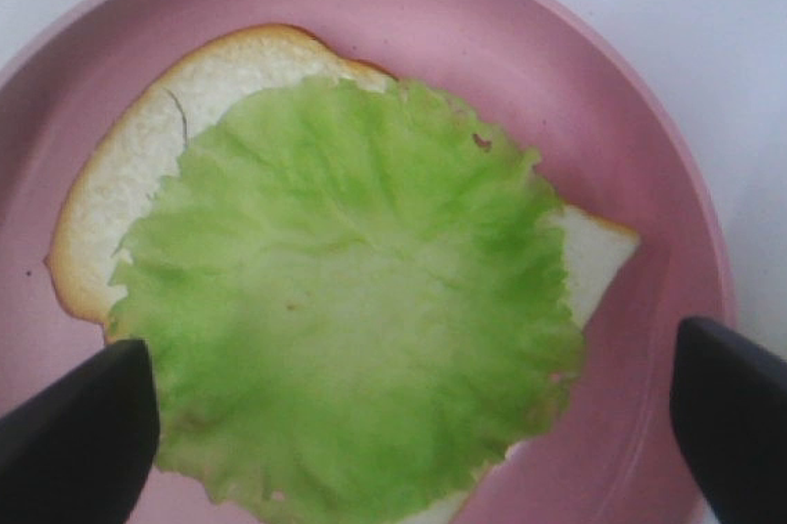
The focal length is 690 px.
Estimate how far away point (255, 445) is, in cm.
16.7
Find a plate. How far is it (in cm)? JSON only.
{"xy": [599, 485], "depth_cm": 19.4}
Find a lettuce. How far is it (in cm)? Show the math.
Pixel: (343, 277)
Edge pixels: (263, 92), (428, 505)
Apparent size = √((428 - 263)² + (505 - 92)²) = 445 px
Physical size ≈ 11.2 cm
Depth = focal length · physical size / apparent size = 690 · 11.2 / 445 = 17.4 cm
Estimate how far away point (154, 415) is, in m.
0.119
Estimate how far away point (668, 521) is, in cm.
17.9
